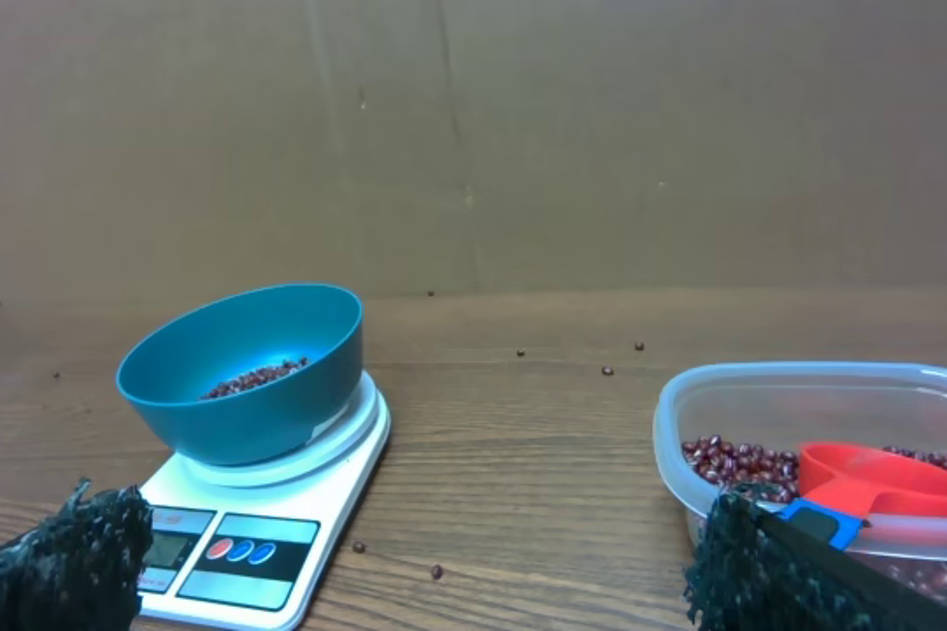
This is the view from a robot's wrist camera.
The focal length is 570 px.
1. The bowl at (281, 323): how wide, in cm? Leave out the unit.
13.8
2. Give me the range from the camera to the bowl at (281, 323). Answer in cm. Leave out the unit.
47.0
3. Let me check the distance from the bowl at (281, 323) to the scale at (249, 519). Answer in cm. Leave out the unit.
17.2
